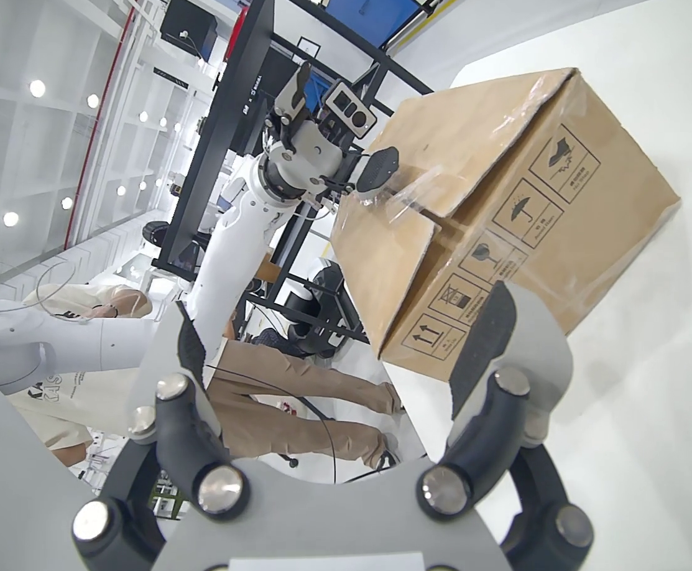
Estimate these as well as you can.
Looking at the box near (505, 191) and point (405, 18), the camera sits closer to the box near (505, 191).
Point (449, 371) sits 27.3 cm from the camera.
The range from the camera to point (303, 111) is 29.2 cm.
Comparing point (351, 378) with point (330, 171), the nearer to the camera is point (330, 171).
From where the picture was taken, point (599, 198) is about 21.2 cm away.
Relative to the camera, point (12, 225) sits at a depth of 362.5 cm.
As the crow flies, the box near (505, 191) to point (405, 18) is 383.7 cm.
